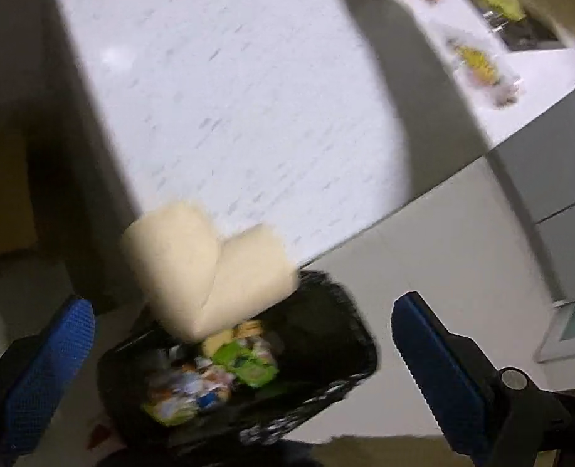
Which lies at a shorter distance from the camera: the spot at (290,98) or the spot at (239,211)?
spot at (239,211)
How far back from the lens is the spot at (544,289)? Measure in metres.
1.581
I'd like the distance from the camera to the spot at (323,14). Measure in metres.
0.271
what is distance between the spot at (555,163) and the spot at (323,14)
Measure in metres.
1.573
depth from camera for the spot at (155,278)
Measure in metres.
0.151
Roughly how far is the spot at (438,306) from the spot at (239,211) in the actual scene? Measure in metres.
1.223
